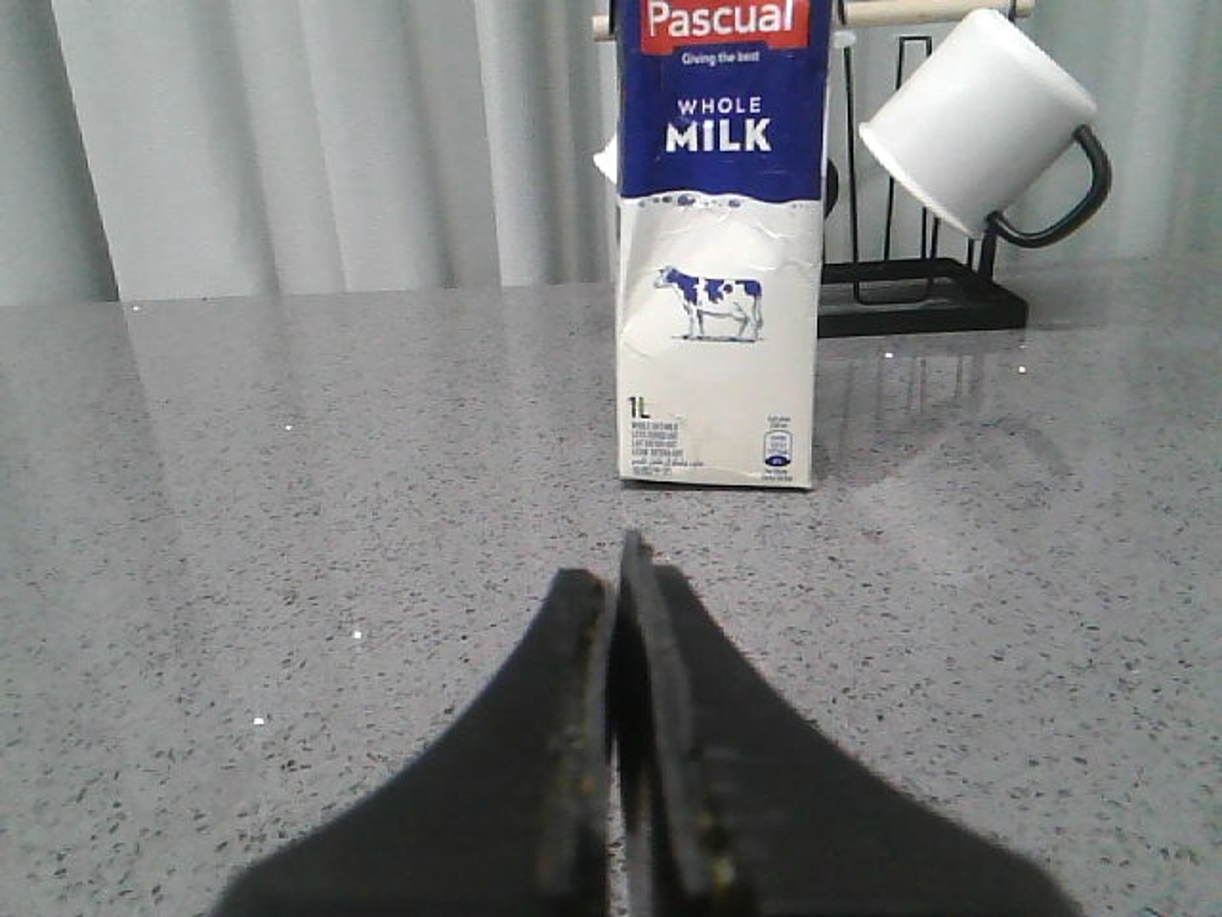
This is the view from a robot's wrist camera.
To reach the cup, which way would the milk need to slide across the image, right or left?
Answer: Right
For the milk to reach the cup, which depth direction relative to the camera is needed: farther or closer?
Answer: Farther
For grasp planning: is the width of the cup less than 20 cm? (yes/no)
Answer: Yes
